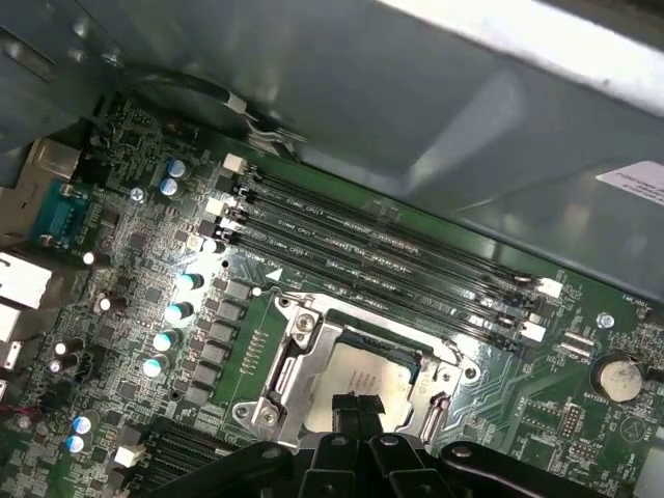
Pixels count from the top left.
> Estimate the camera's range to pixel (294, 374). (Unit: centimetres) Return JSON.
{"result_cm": 18.8}
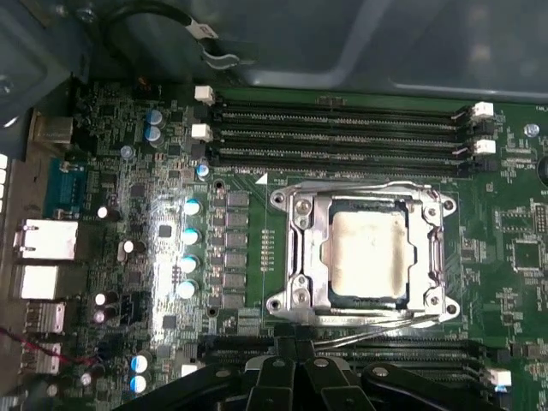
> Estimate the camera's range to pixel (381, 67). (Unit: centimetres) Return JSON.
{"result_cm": 17.2}
